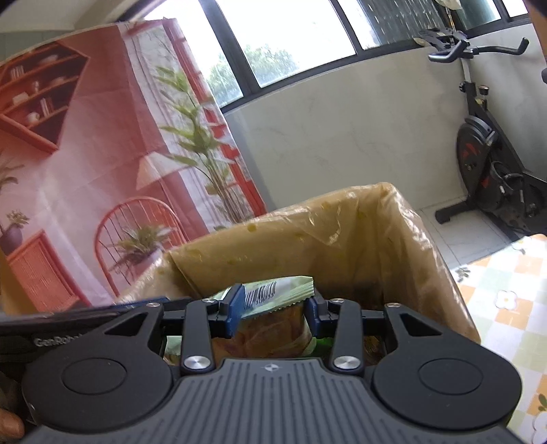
Prompt: How far is pixel (318, 65) from where the picture was taken?
1. 226 cm
2. 132 cm
3. 386 cm
Response: 2.

Prompt: How far away from the viewer does pixel (62, 161) sit?
1. 17 cm
2. 142 cm
3. 35 cm
4. 70 cm
Response: 4.

Prompt: Would pixel (433, 134) be more than 300 cm from the camera in this shot?
1. Yes
2. No
Response: 2.

Prompt: Tell me the distance between the camera and pixel (250, 102).
1. 226 cm
2. 140 cm
Response: 2.

Prompt: Estimate the distance from the camera to pixel (249, 252).
1. 52 cm
2. 29 cm
3. 9 cm
4. 16 cm
Response: 2.

Prompt: How far away from the viewer does pixel (359, 148) sit?
1. 88 cm
2. 138 cm
3. 216 cm
Response: 2.

Prompt: Distance, pixel (318, 65) to pixel (359, 148)?
1. 58 cm
2. 102 cm
Response: 1.

Prompt: how far pixel (433, 134) from pixel (250, 102)
1. 63 cm
2. 36 cm
3. 199 cm
4. 112 cm
Response: 4.

